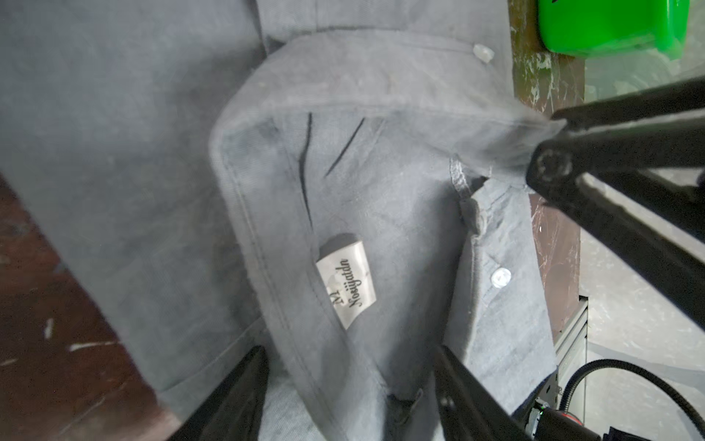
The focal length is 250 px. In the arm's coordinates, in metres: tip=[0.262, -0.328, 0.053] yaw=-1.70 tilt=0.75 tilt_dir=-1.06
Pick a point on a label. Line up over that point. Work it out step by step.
Label: pixel (345, 281)
Going straight down, the gripper lands at: (343, 358)
Offset right in the image ≈ 0.006 m
Offset up in the image ≈ 0.026 m
Image right, in the arm's axes = (cos(yaw), sin(yaw)) = (cos(-1.70), sin(-1.70)) = (-0.129, -0.992)
Image up, in the arm's axes = (-sin(yaw), cos(yaw)) = (0.992, -0.129)
Move = offset right × image right + offset up × image up = 0.006 × (-0.129, -0.992) + 0.026 × (0.992, -0.129) = (0.025, -0.009) m
New position = tip + move = (0.262, -0.328) + (0.025, -0.009) = (0.287, -0.337) m
Length of the move = √(0.025² + (-0.009)²) = 0.027 m
Lined up to begin with (within 0.02 m)? 0.027 ≥ 0.02, so no
